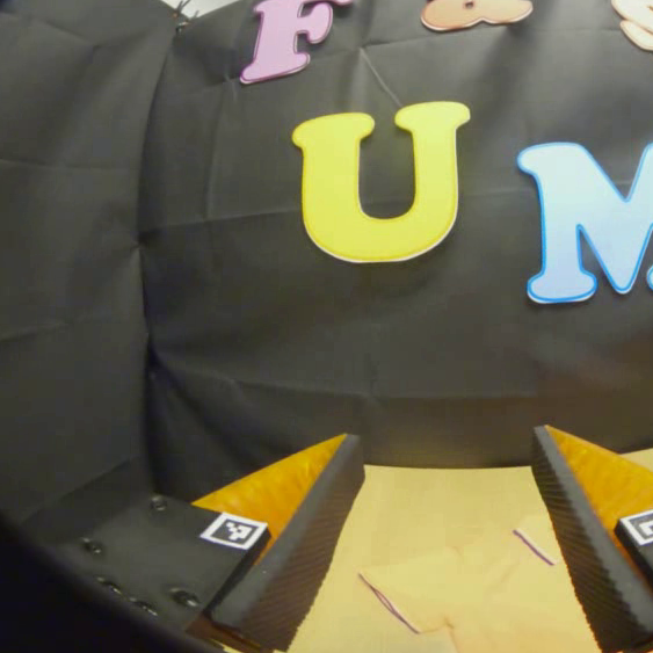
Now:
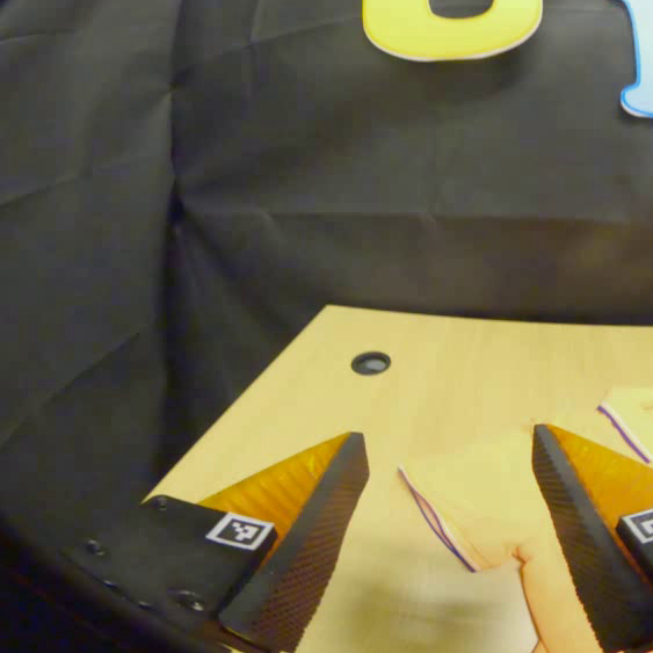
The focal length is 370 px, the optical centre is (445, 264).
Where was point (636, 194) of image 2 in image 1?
[541, 367]
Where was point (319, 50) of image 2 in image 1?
[269, 238]
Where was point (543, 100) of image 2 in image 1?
[458, 295]
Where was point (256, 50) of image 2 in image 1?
[214, 226]
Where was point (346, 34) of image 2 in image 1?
[289, 224]
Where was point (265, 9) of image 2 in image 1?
[219, 181]
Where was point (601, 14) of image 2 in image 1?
[514, 195]
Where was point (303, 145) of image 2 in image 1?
[261, 327]
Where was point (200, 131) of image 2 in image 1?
[169, 295]
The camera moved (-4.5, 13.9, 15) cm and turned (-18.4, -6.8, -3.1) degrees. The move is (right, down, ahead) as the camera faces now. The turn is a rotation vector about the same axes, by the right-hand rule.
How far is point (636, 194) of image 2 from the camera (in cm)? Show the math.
In image 1: (541, 367)
Lens distortion: too large to triangulate
Estimated depth ~ 50.9 cm
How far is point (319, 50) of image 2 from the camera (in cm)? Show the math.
In image 1: (269, 238)
Lens distortion: too large to triangulate
Estimated depth ~ 55.4 cm
